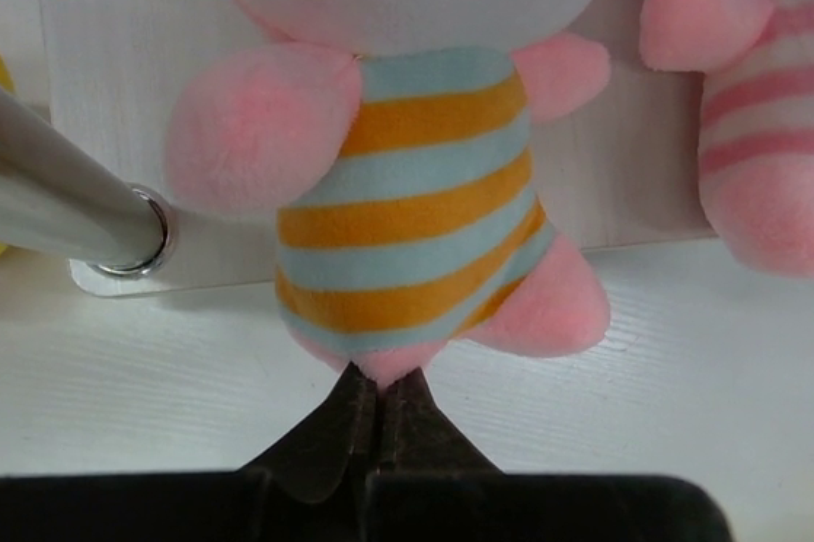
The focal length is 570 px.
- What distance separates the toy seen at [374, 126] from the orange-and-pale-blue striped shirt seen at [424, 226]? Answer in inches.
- 0.9in
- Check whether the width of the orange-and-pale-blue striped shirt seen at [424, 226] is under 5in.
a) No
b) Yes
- b
